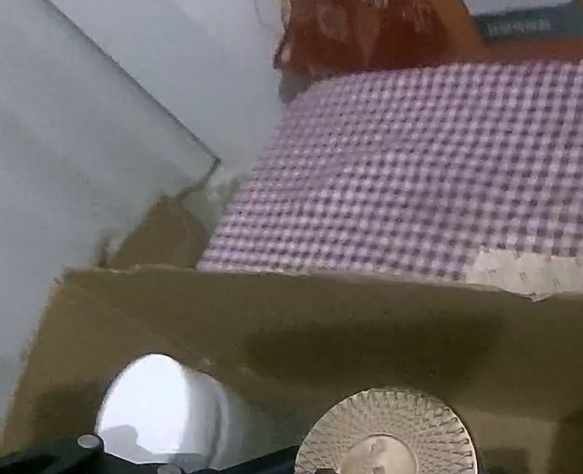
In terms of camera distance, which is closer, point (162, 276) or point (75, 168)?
point (162, 276)

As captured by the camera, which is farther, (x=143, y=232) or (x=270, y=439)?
(x=143, y=232)

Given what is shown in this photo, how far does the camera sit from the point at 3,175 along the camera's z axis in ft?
3.40

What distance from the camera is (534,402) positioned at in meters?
0.20

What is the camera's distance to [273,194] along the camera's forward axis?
400mm

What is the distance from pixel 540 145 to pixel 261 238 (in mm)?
177

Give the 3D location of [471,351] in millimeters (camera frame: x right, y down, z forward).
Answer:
(56, 35, 181)

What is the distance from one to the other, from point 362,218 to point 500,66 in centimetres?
12.3

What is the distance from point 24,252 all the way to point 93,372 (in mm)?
894

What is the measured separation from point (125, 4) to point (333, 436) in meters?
0.93

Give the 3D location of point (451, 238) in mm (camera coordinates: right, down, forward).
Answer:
(78, 0, 294)

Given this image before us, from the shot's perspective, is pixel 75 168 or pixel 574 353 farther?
pixel 75 168

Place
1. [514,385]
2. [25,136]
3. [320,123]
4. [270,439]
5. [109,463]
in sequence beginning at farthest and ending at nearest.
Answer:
[25,136] → [320,123] → [270,439] → [514,385] → [109,463]

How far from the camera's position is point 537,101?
12.11 inches

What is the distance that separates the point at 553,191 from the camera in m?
0.27

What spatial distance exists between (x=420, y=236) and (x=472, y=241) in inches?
1.21

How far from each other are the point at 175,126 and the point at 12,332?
0.52m

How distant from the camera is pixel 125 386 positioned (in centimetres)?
21.5

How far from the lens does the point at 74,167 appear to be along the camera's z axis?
1.13 metres

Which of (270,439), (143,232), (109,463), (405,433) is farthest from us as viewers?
(143,232)

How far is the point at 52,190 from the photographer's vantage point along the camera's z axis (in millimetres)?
1114

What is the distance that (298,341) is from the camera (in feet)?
0.80

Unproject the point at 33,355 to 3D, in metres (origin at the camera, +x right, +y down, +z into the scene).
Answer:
(-0.127, 0.052, 0.275)
